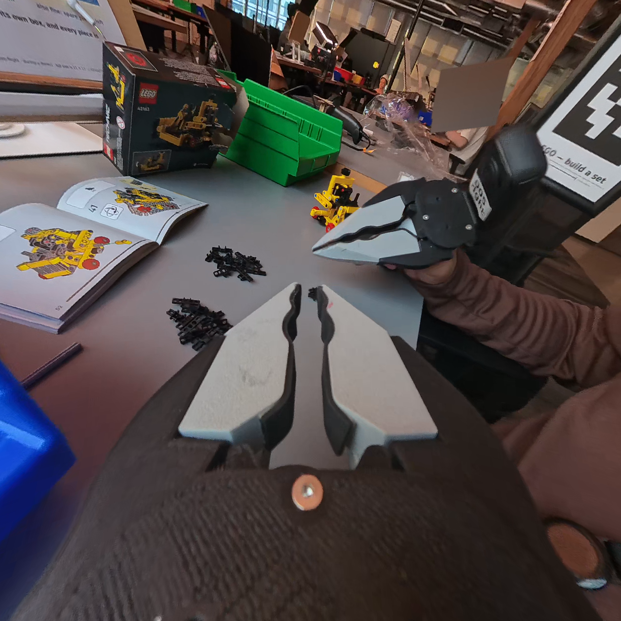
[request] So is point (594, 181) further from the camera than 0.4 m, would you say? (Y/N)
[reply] Y
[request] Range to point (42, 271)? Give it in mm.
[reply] 188 mm
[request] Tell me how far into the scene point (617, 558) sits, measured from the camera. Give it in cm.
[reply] 16 cm
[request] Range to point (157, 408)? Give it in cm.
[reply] 7 cm
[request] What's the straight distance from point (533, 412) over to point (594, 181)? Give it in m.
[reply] 1.17 m
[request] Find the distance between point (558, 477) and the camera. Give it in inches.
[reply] 8 in
